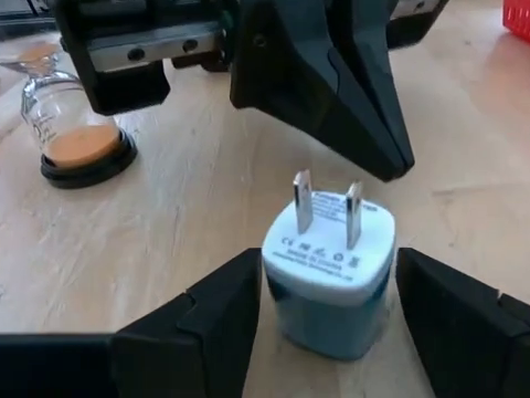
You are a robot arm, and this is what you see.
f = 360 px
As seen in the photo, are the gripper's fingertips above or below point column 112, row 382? above
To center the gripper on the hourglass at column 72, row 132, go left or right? left
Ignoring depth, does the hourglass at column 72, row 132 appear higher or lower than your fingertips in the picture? higher
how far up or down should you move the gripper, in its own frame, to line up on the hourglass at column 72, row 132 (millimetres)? up by 27 millimetres
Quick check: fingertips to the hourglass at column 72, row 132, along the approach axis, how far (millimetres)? roughly 77 millimetres
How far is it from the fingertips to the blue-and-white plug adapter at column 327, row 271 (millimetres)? roughly 31 millimetres
